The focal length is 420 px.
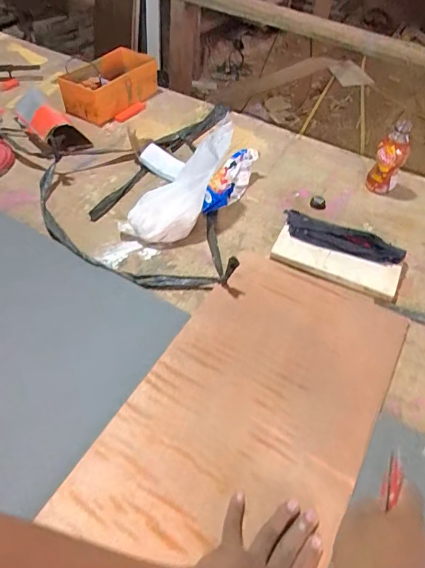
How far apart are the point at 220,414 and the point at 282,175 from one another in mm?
575

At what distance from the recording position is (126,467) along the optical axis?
0.48m

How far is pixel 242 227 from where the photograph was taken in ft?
2.57

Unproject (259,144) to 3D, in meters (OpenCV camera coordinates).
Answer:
(0.111, -0.328, 0.981)

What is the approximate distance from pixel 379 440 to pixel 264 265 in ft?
1.06

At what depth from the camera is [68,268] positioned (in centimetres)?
68.6

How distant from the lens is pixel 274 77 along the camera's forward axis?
2044mm

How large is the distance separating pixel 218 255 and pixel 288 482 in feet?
1.23

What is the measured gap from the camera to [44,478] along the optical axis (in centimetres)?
48.6

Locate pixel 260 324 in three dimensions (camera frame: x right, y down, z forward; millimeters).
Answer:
(73, 62, 624)

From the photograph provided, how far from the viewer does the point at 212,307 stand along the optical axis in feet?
2.10

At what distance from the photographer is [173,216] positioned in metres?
0.71

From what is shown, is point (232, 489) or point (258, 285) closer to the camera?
point (232, 489)

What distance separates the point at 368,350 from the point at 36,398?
0.47 meters

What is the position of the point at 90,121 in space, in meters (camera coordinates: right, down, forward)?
(-0.293, -0.391, 1.011)

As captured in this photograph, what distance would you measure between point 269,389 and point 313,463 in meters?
0.10

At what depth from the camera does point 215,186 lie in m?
0.80

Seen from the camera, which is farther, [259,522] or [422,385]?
[422,385]

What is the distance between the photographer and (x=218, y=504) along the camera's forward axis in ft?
1.50

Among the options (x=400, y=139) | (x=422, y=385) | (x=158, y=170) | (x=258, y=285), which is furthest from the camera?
(x=158, y=170)

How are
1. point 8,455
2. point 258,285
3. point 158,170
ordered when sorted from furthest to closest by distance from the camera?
point 158,170, point 258,285, point 8,455

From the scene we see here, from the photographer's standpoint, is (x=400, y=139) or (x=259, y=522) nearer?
(x=259, y=522)

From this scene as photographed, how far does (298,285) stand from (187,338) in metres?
0.21
